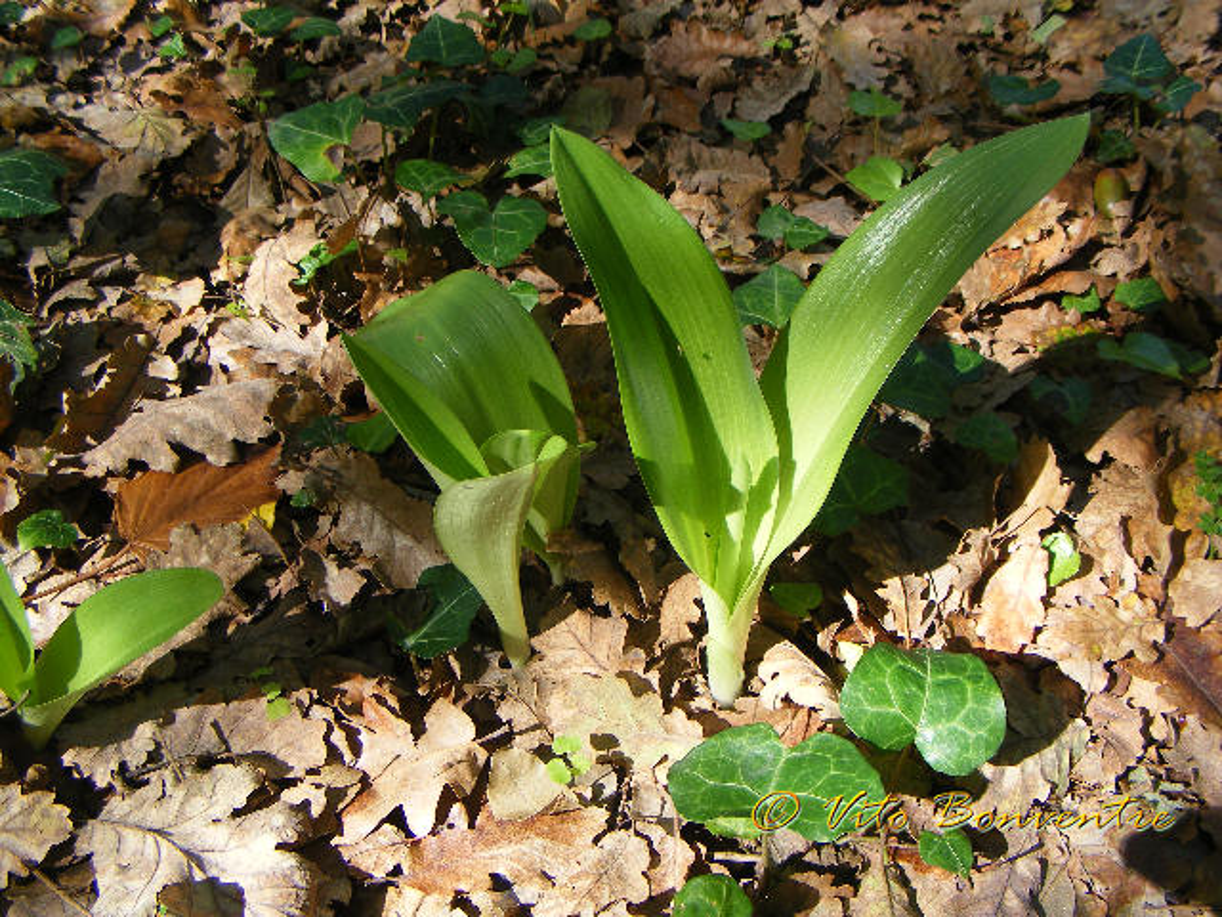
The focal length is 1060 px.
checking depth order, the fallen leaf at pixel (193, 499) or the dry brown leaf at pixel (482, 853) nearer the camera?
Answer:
The closer one is the dry brown leaf.
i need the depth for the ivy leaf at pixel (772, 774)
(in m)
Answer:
Maybe 0.301 m.
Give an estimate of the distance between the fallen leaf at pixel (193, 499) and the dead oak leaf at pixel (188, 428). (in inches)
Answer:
~1.3 in
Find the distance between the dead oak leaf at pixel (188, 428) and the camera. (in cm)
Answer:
41.9 cm from the camera.
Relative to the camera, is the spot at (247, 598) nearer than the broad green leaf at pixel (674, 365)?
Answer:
no
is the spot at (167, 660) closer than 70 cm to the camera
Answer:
yes
